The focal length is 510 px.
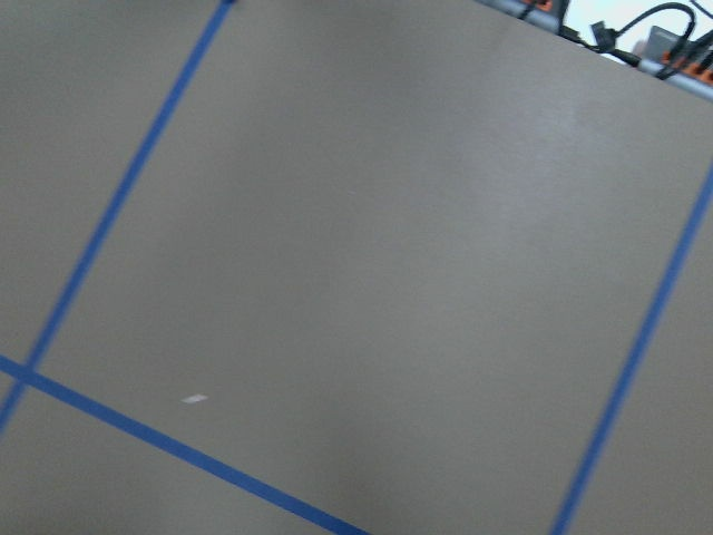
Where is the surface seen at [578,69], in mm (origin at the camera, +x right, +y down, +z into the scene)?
(170, -151, 395)

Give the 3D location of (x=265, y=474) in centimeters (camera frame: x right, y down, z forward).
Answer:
(-6.5, 14.6, 36.2)

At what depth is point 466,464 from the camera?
14.26 inches

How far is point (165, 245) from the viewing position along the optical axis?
0.380m

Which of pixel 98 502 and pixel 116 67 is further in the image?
pixel 116 67

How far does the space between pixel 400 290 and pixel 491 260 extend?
0.071 metres

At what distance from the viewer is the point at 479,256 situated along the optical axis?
379 mm

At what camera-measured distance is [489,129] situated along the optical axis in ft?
1.278

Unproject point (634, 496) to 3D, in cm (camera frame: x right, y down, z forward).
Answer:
(19.4, 16.2, 35.9)

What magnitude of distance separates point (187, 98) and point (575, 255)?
1.030 ft

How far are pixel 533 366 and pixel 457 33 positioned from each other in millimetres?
258

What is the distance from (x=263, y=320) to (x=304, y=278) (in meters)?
0.043

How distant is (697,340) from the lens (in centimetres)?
37.1

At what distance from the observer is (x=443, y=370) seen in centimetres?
37.0

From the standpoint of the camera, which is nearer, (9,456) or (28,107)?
(9,456)

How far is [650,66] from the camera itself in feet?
1.305

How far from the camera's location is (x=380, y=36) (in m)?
0.399

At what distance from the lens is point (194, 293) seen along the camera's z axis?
1.233 feet

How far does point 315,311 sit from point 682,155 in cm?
29.9

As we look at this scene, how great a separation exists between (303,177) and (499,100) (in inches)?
6.31

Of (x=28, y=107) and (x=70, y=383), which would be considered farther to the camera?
(x=28, y=107)
